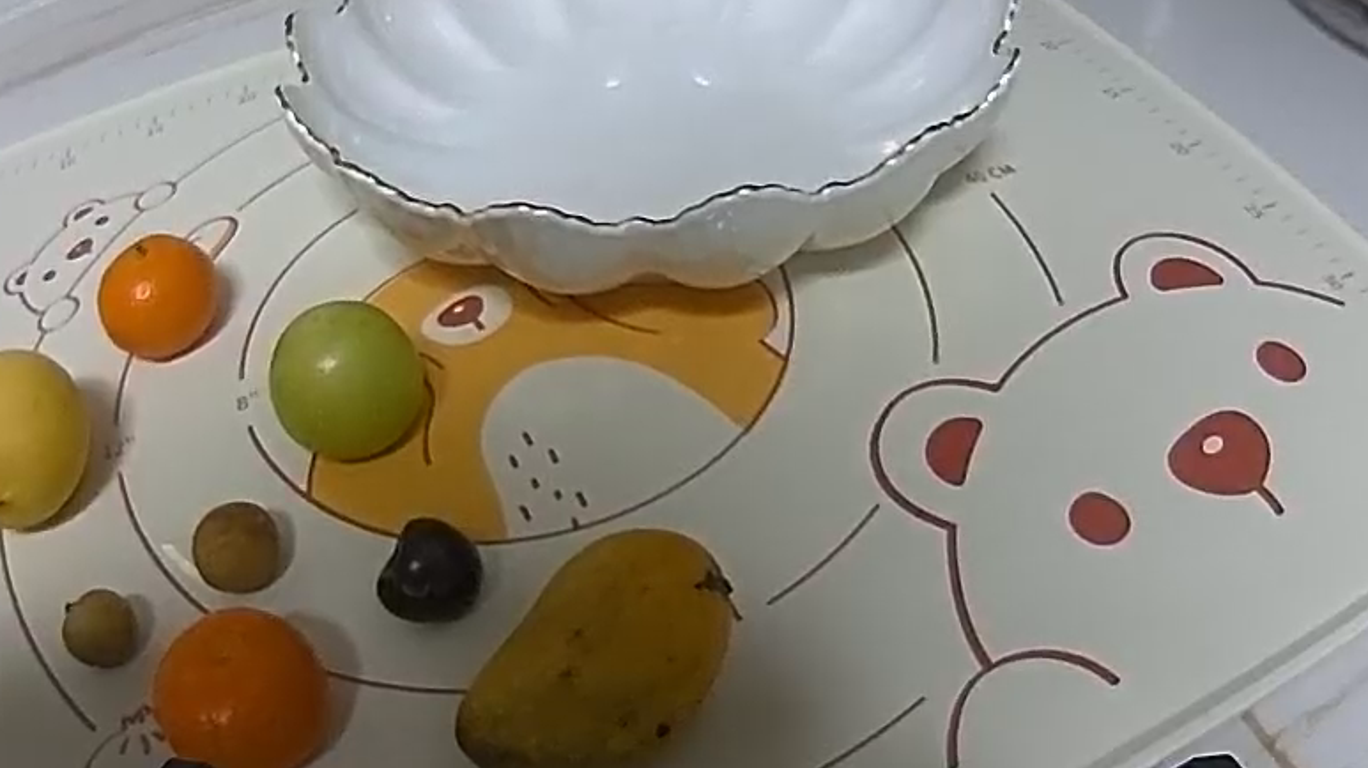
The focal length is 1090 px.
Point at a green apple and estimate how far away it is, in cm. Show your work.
Pixel: (347, 376)
Edges: (310, 307), (384, 455)
Size in the image = sqrt((384 - 310)**2 + (455 - 307)**2) = 165 px
Physical size ~ 5.1 cm
Distance = focal length * physical size / size in the image = 1090 * 5.1 / 165 = 33.7 cm
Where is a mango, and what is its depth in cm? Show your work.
Pixel: (599, 655)
Edges: (527, 609), (686, 726)
Size in the image = sqrt((686 - 527)**2 + (726 - 609)**2) = 197 px
Physical size ~ 4.8 cm
Distance = focal length * physical size / size in the image = 1090 * 4.8 / 197 = 26.6 cm
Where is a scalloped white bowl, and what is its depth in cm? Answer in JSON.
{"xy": [648, 62], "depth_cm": 47.4}
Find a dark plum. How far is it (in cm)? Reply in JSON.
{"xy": [430, 570], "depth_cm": 28.2}
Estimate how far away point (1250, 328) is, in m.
0.37
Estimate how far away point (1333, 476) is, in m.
0.32
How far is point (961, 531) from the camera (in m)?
0.31
